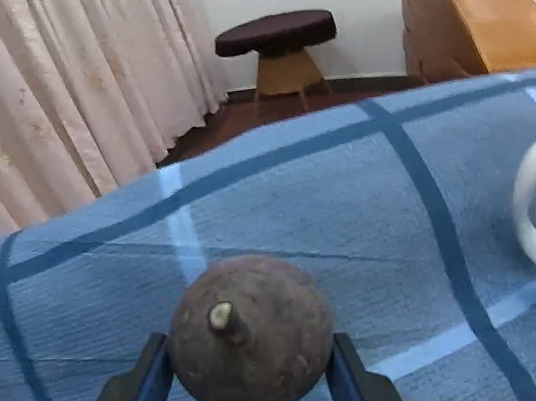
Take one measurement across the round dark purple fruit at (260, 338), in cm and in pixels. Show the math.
Real size ≈ 4.5 cm
Opposite edges: (173, 317), (329, 356)
Apparent size = sqrt((329 - 173)^2 + (356 - 317)^2) = 161 px
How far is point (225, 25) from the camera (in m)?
2.033
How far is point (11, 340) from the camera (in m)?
0.166
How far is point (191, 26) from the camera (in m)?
1.866
